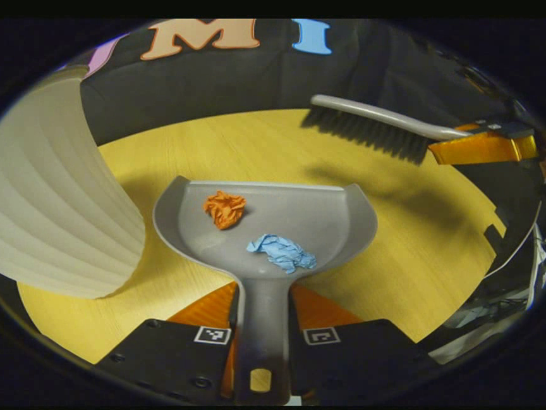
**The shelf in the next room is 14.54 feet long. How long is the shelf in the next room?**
The shelf in the next room is 14.54 feet long.

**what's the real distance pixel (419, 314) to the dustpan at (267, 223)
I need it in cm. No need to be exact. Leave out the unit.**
22

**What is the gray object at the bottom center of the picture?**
It is a dustpan.

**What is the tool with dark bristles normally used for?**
It is normally used for sweeping up dirt and debris.

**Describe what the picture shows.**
Two grippers hold a brush and a gray dustpan with crumpled orange and blue pieces on it, above a yellowish wooden table with a white ribbed object on the left.

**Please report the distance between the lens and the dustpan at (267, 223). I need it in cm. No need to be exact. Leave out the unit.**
21

